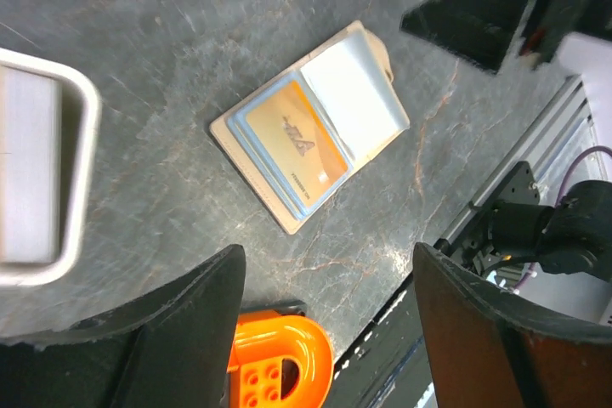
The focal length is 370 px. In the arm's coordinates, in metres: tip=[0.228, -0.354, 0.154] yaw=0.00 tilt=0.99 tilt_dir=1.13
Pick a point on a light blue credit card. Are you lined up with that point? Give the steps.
Light blue credit card: at (240, 127)
Where the gripper would land if lowered straight down: (223, 227)
Gap right in the image ≈ 0.007 m
Gap up in the image ≈ 0.069 m
Image right, in the arm's axes = (cos(yaw), sin(yaw)) = (cos(0.00), sin(0.00)) = (1.000, 0.000)
Image up, in the arm's axes = (-sin(yaw), cos(yaw)) = (0.000, 1.000)
Move = gap right × image right + gap up × image up = 0.007 × (1.000, 0.000) + 0.069 × (0.000, 1.000) = (0.007, 0.069) m
New position = tip + move = (0.228, -0.354) + (0.007, 0.069) = (0.235, -0.285) m
Length of the move = √(0.007² + 0.069²) = 0.069 m
Lined up (within 0.02 m)? 0.069 ≥ 0.02, so no
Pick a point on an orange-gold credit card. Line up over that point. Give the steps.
Orange-gold credit card: at (297, 144)
Where the gripper would land if lowered straight down: (223, 227)
Gap right in the image ≈ 0.053 m
Gap up in the image ≈ 0.061 m
Image right, in the arm's axes = (cos(yaw), sin(yaw)) = (cos(0.00), sin(0.00)) = (1.000, 0.000)
Image up, in the arm's axes = (-sin(yaw), cos(yaw)) = (0.000, 1.000)
Move = gap right × image right + gap up × image up = 0.053 × (1.000, 0.000) + 0.061 × (0.000, 1.000) = (0.053, 0.061) m
New position = tip + move = (0.228, -0.354) + (0.053, 0.061) = (0.281, -0.293) m
Length of the move = √(0.053² + 0.061²) = 0.081 m
Lined up before the move (within 0.02 m)? 0.081 ≥ 0.02, so no
